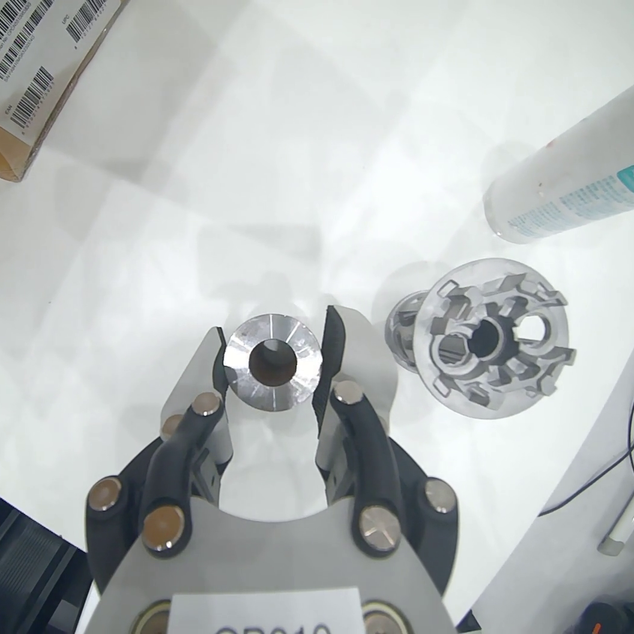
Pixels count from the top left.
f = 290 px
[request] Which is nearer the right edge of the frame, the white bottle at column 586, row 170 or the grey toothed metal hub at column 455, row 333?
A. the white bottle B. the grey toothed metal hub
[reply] A.
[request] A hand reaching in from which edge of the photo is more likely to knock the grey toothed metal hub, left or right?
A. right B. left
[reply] A.
